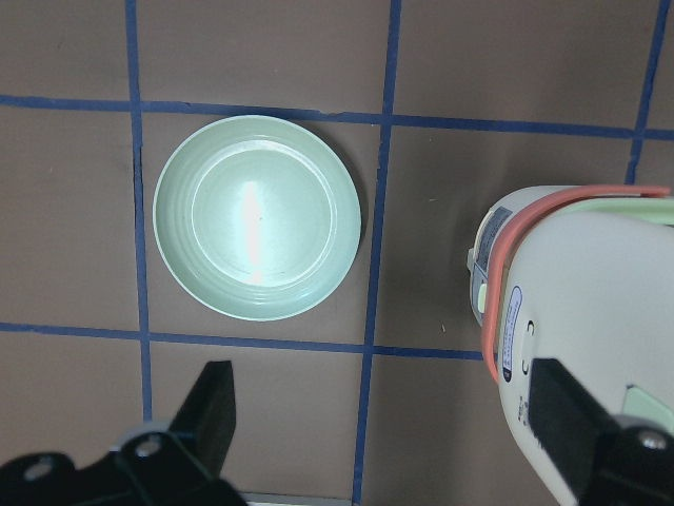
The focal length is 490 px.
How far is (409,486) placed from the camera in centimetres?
54.3

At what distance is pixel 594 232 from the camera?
0.951 ft

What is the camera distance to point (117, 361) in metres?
0.526

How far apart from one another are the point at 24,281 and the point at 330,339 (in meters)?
0.328

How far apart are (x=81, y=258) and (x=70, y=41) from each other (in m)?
0.214

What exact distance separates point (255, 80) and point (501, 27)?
0.240m

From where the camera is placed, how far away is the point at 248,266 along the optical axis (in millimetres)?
501

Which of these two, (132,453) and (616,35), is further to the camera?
(616,35)

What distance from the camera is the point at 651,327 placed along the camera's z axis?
0.730 ft

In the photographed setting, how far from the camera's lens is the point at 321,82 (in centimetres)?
47.1

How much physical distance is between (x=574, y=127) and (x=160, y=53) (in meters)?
0.408

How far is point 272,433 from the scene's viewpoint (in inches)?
21.09

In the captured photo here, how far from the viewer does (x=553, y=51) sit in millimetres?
463

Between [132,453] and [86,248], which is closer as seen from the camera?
[132,453]

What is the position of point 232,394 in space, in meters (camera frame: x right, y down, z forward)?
(-0.031, 0.040, 0.138)

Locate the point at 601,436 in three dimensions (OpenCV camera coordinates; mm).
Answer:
(55, 39, 103)

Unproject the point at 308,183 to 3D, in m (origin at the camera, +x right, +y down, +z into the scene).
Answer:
(-0.033, -0.068, 0.485)

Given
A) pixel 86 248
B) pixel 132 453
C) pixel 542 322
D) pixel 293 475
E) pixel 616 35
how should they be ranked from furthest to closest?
1. pixel 293 475
2. pixel 86 248
3. pixel 616 35
4. pixel 542 322
5. pixel 132 453

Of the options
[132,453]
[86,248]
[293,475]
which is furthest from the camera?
[293,475]

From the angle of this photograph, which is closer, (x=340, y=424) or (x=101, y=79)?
(x=101, y=79)

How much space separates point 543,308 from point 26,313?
51.0cm

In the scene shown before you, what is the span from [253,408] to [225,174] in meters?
0.253

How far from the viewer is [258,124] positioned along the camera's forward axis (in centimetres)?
47.2
